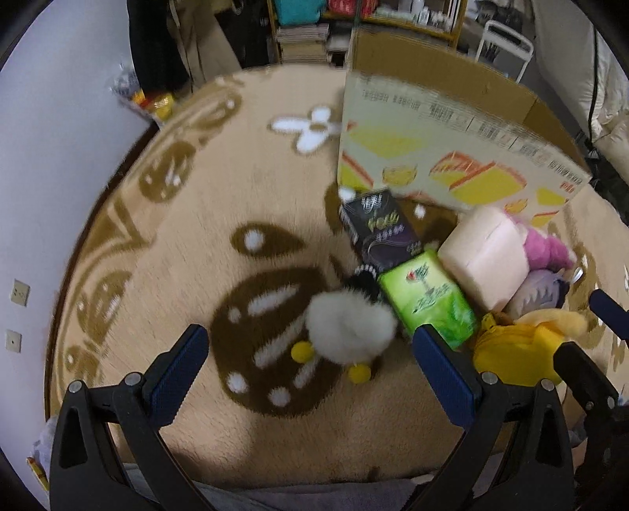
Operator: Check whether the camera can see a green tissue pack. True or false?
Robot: True.
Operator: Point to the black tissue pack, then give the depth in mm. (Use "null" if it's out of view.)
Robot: (x=379, y=230), 179 mm
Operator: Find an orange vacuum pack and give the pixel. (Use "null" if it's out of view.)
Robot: null
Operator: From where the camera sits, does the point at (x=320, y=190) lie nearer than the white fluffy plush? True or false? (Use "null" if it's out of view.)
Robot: False.
